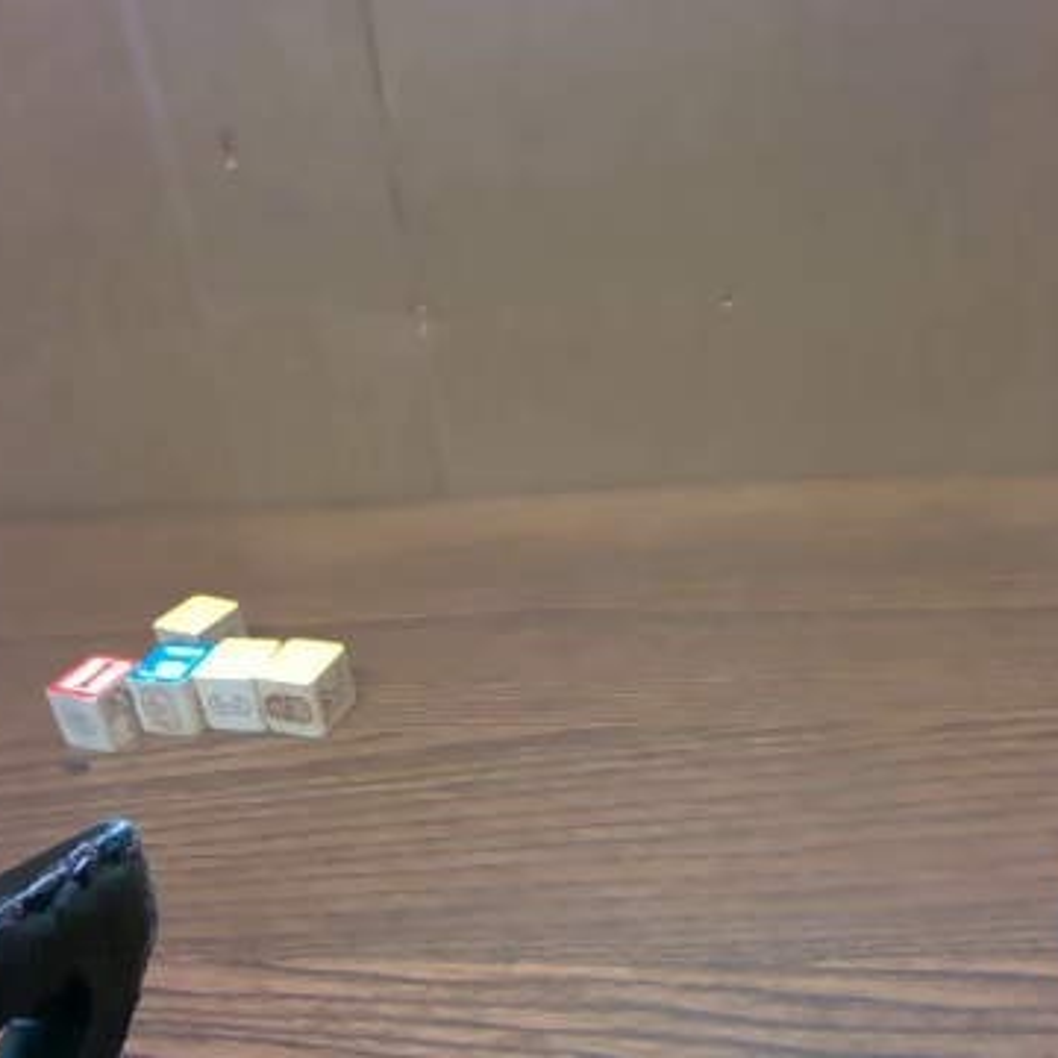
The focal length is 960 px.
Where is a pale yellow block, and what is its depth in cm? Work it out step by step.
Location: (304, 677)
Endpoints: (305, 639), (305, 736)
Size in the image = 736 − 639 = 97 px
Real size ≈ 4.3 cm
Depth = focal length × real size ÷ size in the image = 960 × 4.3 ÷ 97 = 42.6 cm
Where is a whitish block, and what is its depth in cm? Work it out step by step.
Location: (89, 695)
Endpoints: (92, 656), (92, 747)
Size in the image = 747 − 656 = 91 px
Real size ≈ 4.1 cm
Depth = focal length × real size ÷ size in the image = 960 × 4.1 ÷ 91 = 43.3 cm
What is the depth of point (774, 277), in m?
0.568
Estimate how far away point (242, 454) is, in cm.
65.4
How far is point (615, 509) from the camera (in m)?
0.607
